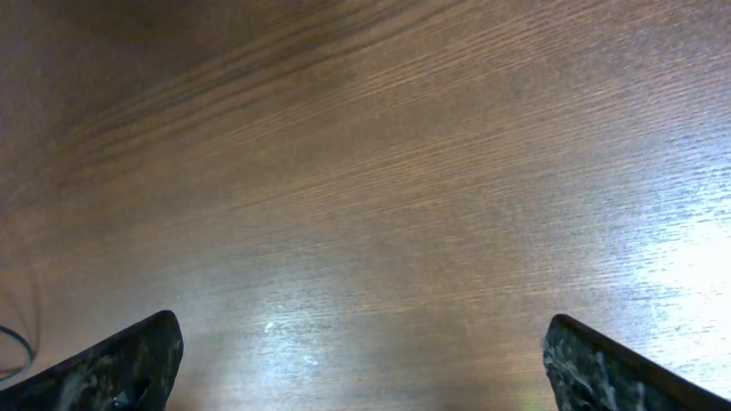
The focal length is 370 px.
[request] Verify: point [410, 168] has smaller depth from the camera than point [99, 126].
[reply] yes
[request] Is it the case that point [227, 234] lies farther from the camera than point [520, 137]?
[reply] yes
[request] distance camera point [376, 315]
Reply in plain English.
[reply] That's 28.4 centimeters.
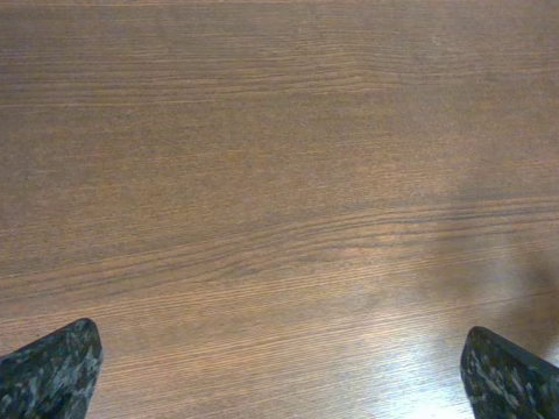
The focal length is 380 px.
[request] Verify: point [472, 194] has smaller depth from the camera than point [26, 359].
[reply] no
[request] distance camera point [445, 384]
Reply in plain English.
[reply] That's 35.4 centimeters.
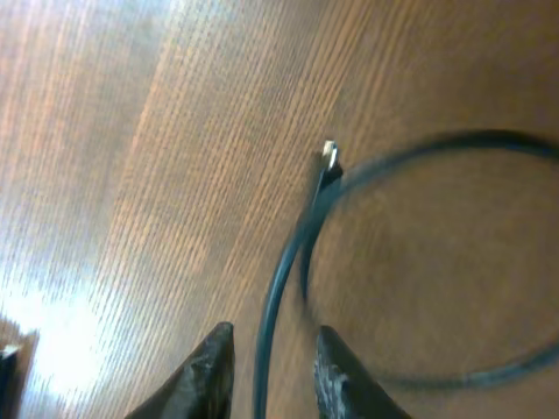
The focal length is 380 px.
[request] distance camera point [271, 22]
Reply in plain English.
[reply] That's 18.4 centimeters.
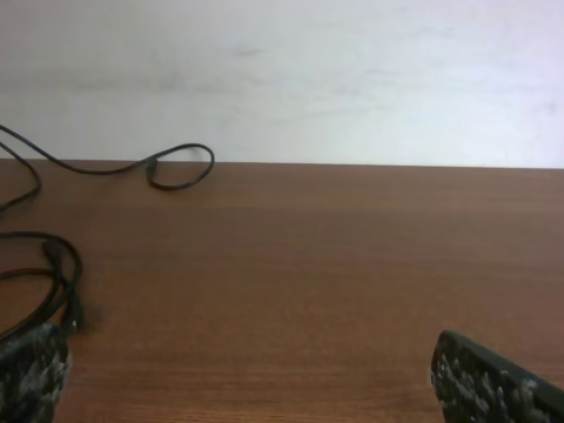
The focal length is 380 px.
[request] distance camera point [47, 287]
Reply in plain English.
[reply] That's 35.7 centimeters.
